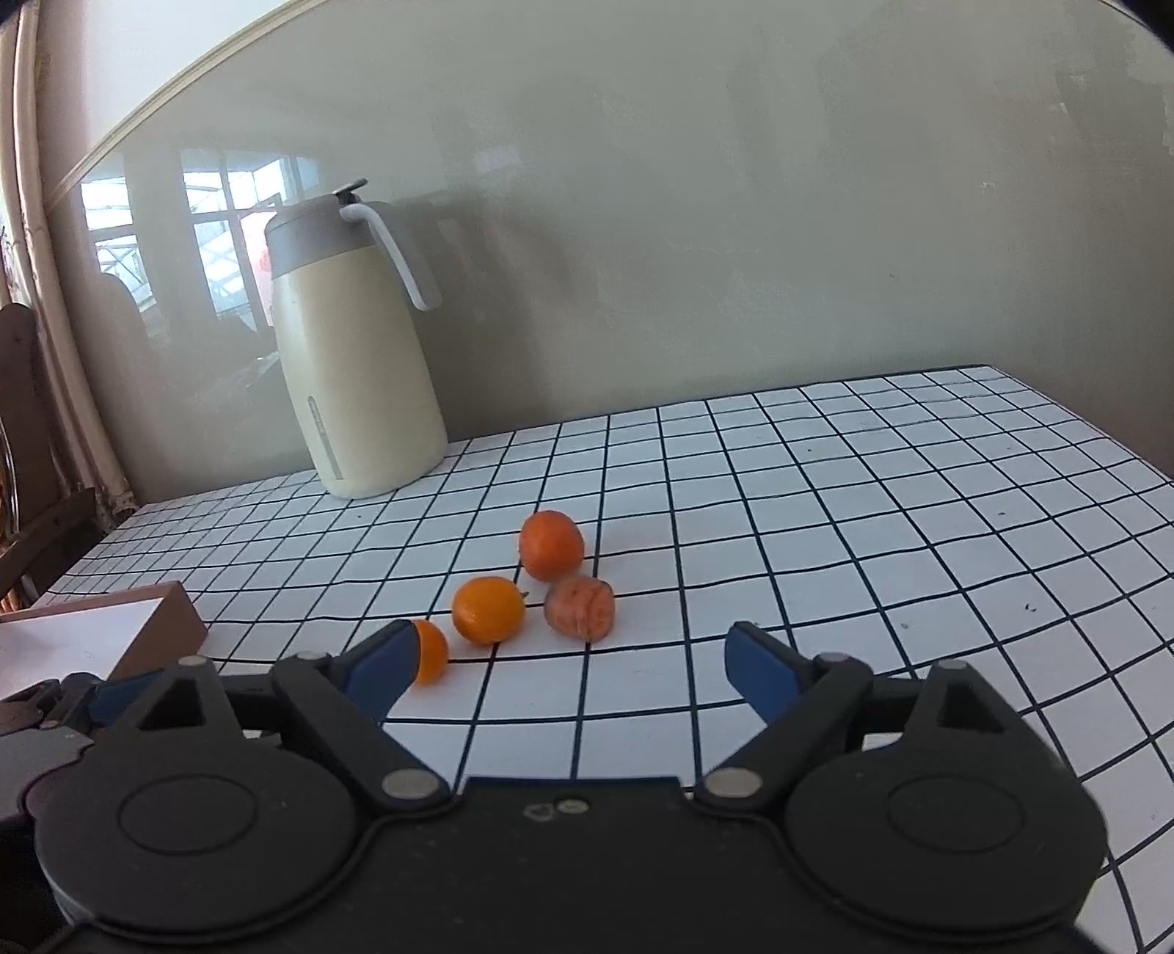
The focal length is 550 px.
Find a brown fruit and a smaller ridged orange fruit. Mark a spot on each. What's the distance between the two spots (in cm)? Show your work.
Brown fruit: pixel (580, 604), depth ≈ 24.7 cm
Smaller ridged orange fruit: pixel (486, 604), depth ≈ 25.9 cm
Gap across the image ≈ 4.5 cm
Depth gap = 25.9 - 24.7 = 1.2 cm
Total distance = √(gap across the image² + depth gap²) = √(4.5² + 1.2²) = 4.7 cm
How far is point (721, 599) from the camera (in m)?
0.264
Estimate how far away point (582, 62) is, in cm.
40.3
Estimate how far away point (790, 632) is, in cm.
23.1
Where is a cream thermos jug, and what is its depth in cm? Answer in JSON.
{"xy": [348, 346], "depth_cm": 42.0}
